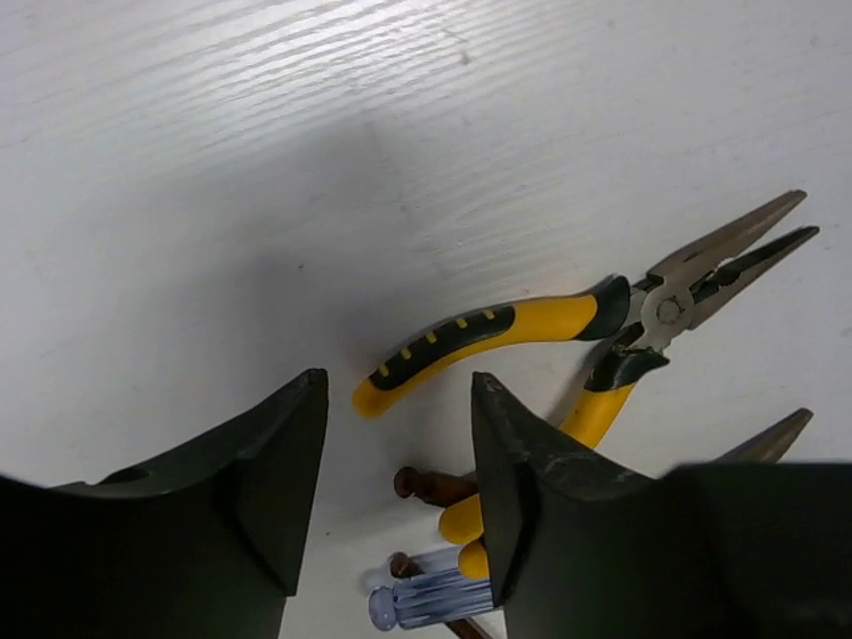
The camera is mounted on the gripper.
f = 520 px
- Estimate the distance from the fingertips to the pliers located at 684,289. [m] Round it. Just the number.
= 0.10
